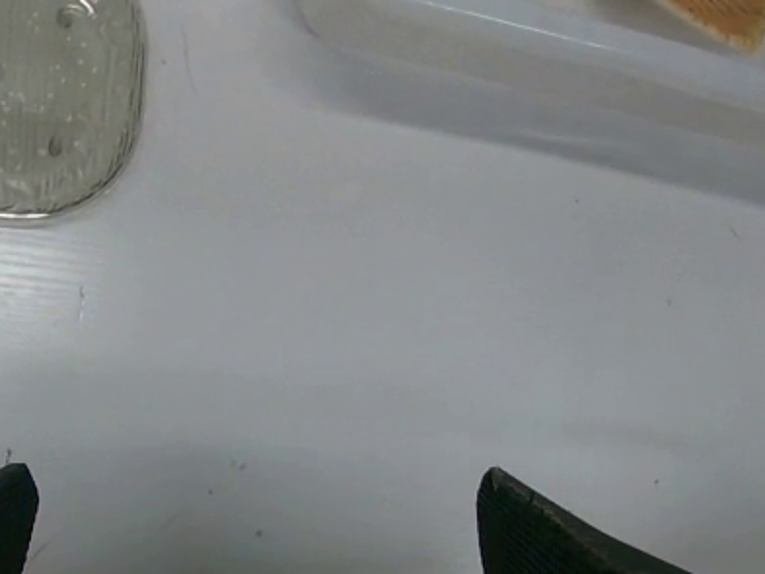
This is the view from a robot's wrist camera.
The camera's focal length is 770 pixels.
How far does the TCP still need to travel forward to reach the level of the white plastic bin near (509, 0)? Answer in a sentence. The along-axis distance from the fingertips to the white plastic bin works out to 9.3 inches.
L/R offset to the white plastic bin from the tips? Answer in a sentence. The off-center distance of the white plastic bin from the gripper centerline is 3.8 inches right.
